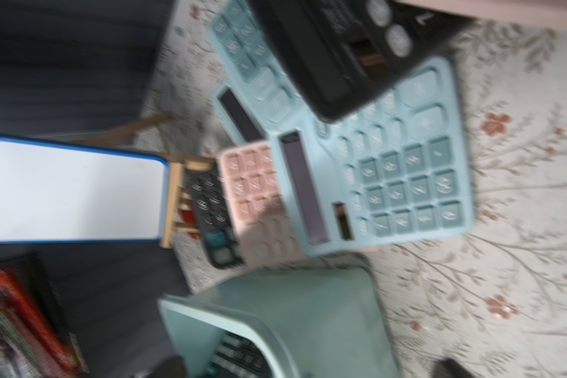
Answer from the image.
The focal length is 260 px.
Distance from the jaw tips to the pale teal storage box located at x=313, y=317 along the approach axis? approx. 8.8 cm
